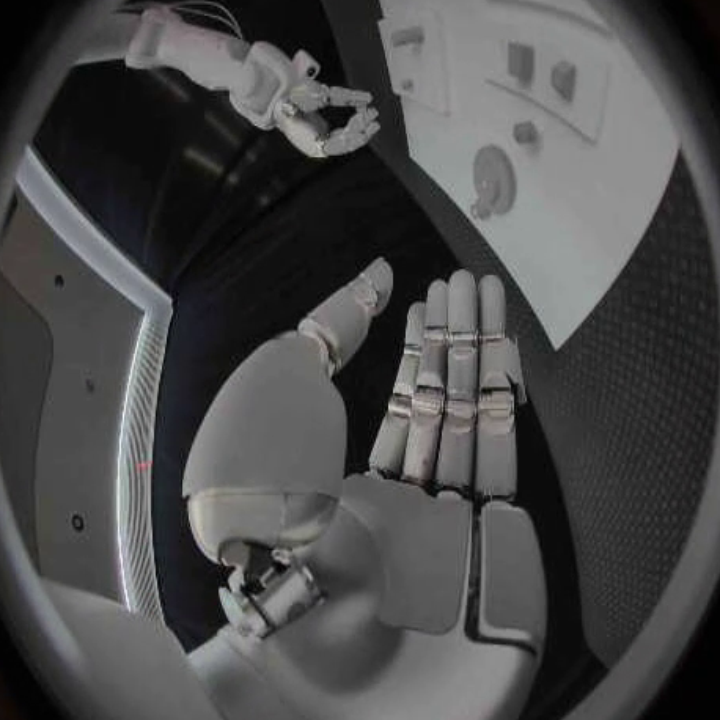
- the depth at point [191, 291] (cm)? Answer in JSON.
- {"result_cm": 150}
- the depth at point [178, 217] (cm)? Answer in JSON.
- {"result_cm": 109}
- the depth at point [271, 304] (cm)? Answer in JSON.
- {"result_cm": 106}
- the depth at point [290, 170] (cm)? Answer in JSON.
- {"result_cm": 116}
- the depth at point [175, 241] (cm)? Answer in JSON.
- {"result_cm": 121}
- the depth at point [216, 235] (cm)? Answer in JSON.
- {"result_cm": 133}
